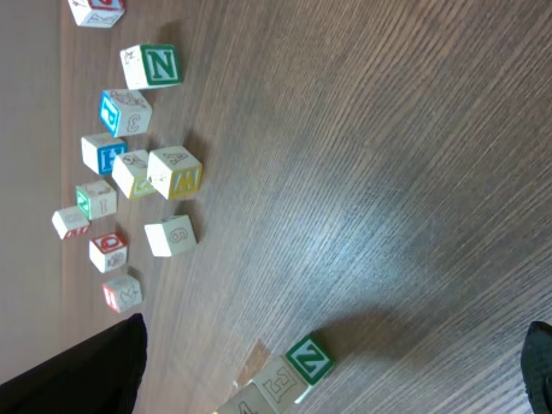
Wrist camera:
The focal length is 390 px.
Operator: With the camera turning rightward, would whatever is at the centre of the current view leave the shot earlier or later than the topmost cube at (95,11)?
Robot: later
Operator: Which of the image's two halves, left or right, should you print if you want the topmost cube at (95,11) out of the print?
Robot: right
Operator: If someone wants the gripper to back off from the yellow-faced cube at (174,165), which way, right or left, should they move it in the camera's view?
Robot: right
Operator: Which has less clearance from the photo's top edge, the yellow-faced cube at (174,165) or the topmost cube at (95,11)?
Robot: the topmost cube
